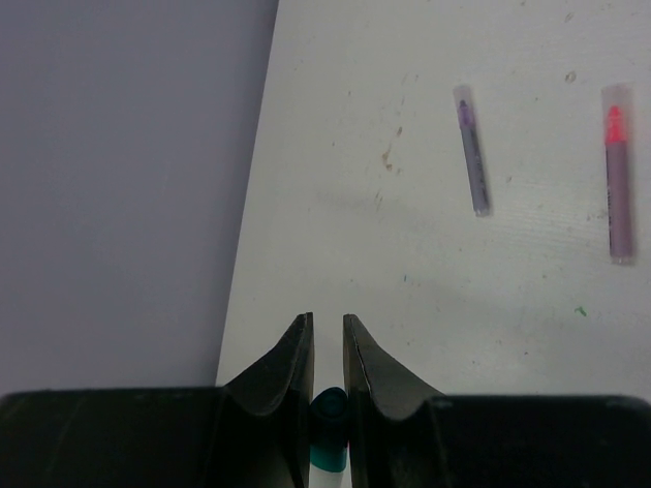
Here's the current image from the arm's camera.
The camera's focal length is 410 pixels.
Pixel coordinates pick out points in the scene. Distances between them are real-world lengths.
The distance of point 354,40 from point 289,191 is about 8.1 inches.
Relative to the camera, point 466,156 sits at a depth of 13.7 inches.
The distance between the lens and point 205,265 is 27.7 inches.
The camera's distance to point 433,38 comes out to 15.5 inches.
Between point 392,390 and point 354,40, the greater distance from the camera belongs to point 354,40.
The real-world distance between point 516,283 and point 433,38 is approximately 9.7 inches.
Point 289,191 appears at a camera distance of 22.3 inches.
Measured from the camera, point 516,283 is 12.5 inches away.
